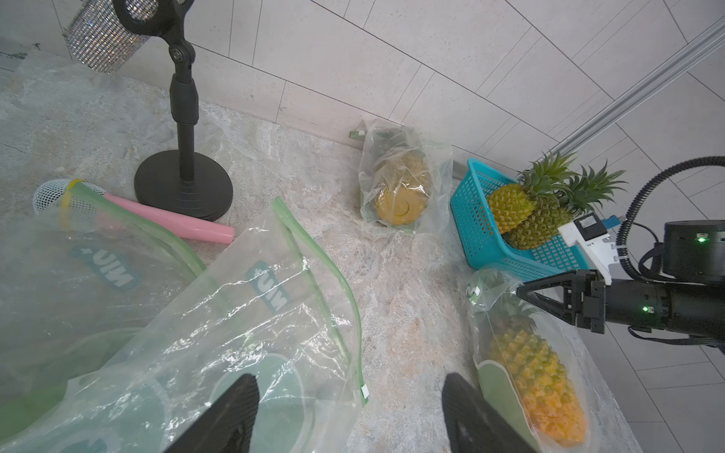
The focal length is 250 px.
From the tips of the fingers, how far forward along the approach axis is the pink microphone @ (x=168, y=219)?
20.6 centimeters more.
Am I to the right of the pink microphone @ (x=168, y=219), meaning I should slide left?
yes
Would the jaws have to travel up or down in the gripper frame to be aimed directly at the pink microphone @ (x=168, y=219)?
Move down.
